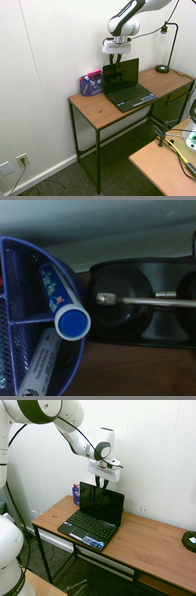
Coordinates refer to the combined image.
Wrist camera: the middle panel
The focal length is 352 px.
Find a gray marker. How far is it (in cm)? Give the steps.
Pixel: (40, 371)
Edge pixels: (31, 362), (52, 371)
Span in the image = √((52 - 31)² + (371 - 362)²) = 23 px
Real span ≈ 1.4 cm
Distance = focal length × real span / span in the image = 352 × 1.4 / 23 = 21.4 cm
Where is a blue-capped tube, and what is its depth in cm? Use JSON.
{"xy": [60, 301], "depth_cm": 17.2}
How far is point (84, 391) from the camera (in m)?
0.290
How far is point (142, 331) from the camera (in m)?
0.195
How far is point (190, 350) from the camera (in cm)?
28.1
